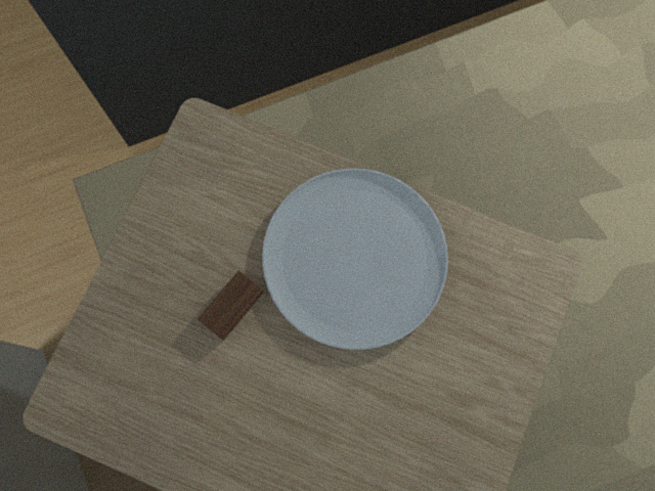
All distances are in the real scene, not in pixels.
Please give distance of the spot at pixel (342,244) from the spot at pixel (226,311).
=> 5 inches
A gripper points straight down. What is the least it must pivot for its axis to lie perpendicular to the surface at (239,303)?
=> 0 deg
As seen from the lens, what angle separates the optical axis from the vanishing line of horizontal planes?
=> 76 deg
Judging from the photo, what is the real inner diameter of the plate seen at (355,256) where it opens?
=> 7 inches
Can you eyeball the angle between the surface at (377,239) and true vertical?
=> 90 deg
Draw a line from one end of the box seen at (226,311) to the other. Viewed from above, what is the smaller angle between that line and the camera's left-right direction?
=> 52 deg
